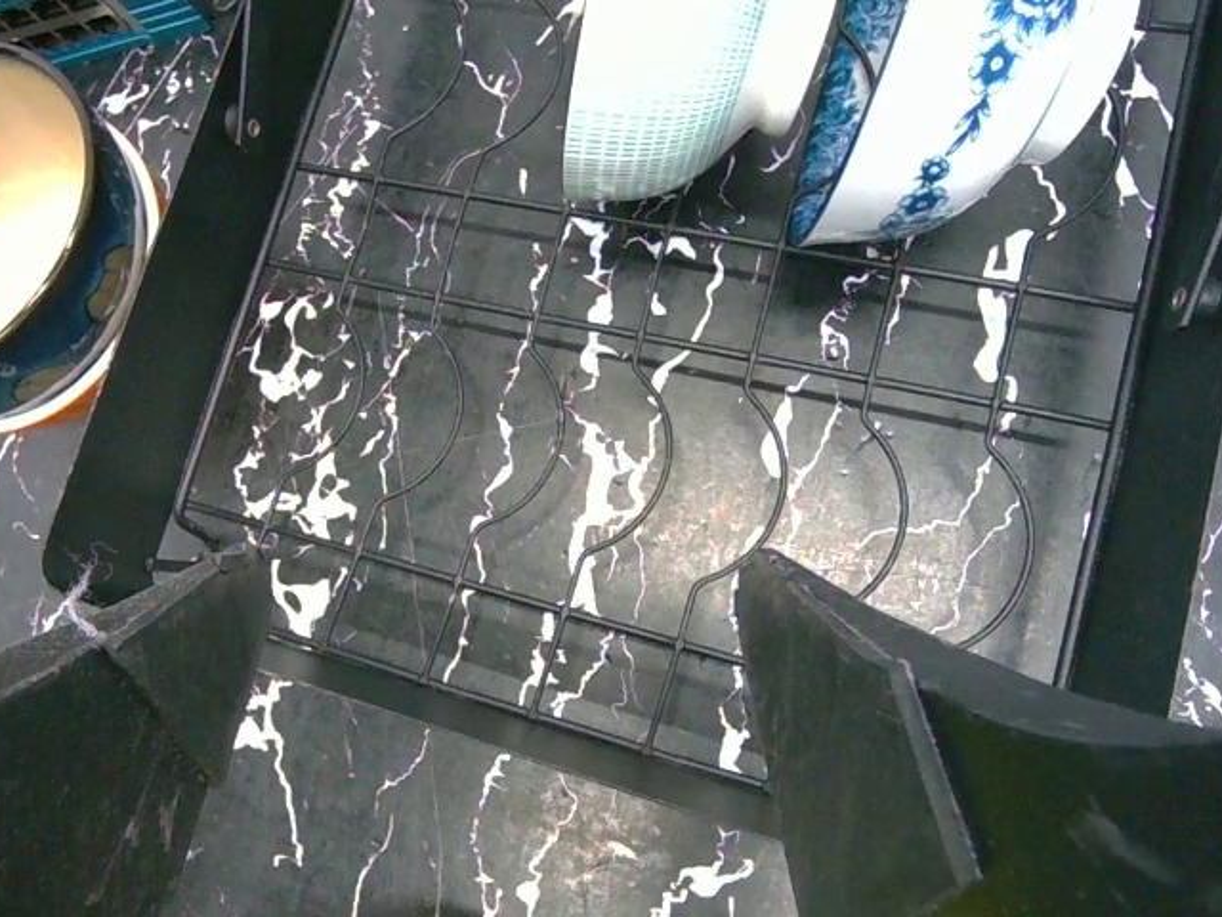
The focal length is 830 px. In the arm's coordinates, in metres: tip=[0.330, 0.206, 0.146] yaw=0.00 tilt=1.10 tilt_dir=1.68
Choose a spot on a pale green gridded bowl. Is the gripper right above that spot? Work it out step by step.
Pale green gridded bowl: pixel (667, 96)
Where the gripper would land: (602, 600)
Gap right in the picture ≈ 0.032 m
Gap up in the picture ≈ 0.121 m
Picture right, in the arm's axes = (cos(yaw), sin(yaw)) = (cos(0.00), sin(0.00)) = (1.000, 0.000)
Picture up, in the arm's axes = (-sin(yaw), cos(yaw)) = (0.000, 1.000)
Move = gap right * picture right + gap up * picture up = 0.032 * (1.000, 0.000) + 0.121 * (0.000, 1.000) = (0.032, 0.121) m
New position = tip + move = (0.330, 0.206) + (0.032, 0.121) = (0.362, 0.327) m
Length of the move = sqrt(0.032^2 + 0.121^2) = 0.125 m
Lined up (within 0.02 m)? 0.125 >= 0.02, so no
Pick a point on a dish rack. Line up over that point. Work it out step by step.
Dish rack: pixel (151, 383)
Where the gripper would land: (602, 600)
Gap right in the picture ≈ -0.132 m
Gap up in the picture ≈ 0.068 m
Picture right, in the arm's axes = (cos(yaw), sin(yaw)) = (cos(0.00), sin(0.00)) = (1.000, 0.000)
Picture up, in the arm's axes = (-sin(yaw), cos(yaw)) = (0.000, 1.000)
Move = gap right * picture right + gap up * picture up = -0.132 * (1.000, 0.000) + 0.068 * (0.000, 1.000) = (-0.132, 0.068) m
New position = tip + move = (0.330, 0.206) + (-0.132, 0.068) = (0.198, 0.274) m
Length of the move = sqrt((-0.132)^2 + 0.068^2) = 0.148 m
Lined up to begin with (within 0.02 m)? 0.148 >= 0.02, so no
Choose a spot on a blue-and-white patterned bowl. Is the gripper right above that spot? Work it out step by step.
Blue-and-white patterned bowl: pixel (972, 96)
Where the gripper would land: (602, 600)
Gap right in the picture ≈ 0.099 m
Gap up in the picture ≈ 0.101 m
Picture right, in the arm's axes = (cos(yaw), sin(yaw)) = (cos(0.00), sin(0.00)) = (1.000, 0.000)
Picture up, in the arm's axes = (-sin(yaw), cos(yaw)) = (0.000, 1.000)
Move = gap right * picture right + gap up * picture up = 0.099 * (1.000, 0.000) + 0.101 * (0.000, 1.000) = (0.099, 0.101) m
New position = tip + move = (0.330, 0.206) + (0.099, 0.101) = (0.429, 0.307) m
Length of the move = sqrt(0.099^2 + 0.101^2) = 0.141 m
Lined up (within 0.02 m)? 0.141 >= 0.02, so no
